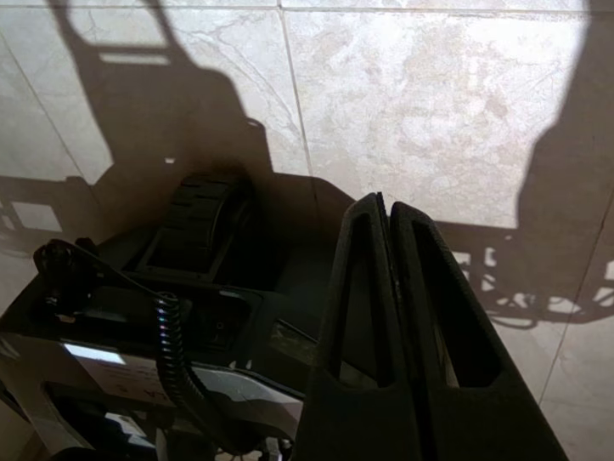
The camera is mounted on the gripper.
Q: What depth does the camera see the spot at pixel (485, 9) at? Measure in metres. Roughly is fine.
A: 0.42 m
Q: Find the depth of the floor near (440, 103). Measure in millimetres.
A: 488 mm
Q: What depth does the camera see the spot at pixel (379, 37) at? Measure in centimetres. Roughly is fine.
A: 46 cm
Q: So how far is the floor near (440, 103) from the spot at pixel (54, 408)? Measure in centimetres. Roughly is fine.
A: 52 cm
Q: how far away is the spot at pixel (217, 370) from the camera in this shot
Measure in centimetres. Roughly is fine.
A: 43 cm
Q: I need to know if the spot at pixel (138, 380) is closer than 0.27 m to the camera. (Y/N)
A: N
